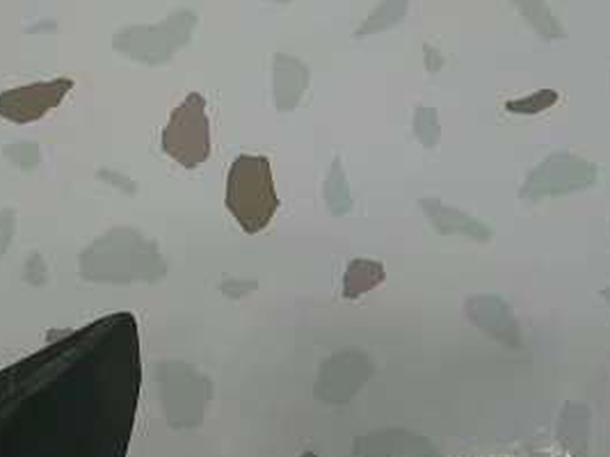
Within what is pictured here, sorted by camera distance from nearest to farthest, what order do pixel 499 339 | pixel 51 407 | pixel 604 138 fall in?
pixel 51 407 → pixel 499 339 → pixel 604 138

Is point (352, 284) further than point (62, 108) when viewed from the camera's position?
No

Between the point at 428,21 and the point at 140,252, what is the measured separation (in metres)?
0.096

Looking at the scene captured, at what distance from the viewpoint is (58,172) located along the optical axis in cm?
22.2

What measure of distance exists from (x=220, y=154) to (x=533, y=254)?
0.261ft

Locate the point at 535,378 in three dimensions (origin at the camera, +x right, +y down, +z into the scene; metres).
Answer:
(0.052, 0.033, 0.197)

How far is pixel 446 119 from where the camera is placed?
225 mm

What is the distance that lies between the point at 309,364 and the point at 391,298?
24 mm

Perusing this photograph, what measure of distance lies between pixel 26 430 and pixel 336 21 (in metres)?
0.157

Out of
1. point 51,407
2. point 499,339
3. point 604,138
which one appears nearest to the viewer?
point 51,407

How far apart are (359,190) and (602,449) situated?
0.082m

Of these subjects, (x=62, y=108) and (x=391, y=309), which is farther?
(x=62, y=108)

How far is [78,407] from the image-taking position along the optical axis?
0.126m

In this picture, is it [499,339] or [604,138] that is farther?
[604,138]

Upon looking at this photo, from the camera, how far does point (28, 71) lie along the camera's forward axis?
0.768 feet

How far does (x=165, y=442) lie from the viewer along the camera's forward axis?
0.194 metres

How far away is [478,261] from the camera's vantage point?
20.9 centimetres

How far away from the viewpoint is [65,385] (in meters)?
0.122

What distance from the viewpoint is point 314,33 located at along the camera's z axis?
23.7 centimetres

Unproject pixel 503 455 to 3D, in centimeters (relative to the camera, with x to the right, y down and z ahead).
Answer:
(4.3, 4.9, 19.0)

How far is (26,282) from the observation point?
21.0cm

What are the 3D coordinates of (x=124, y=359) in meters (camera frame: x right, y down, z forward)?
(-0.028, 0.021, 0.147)
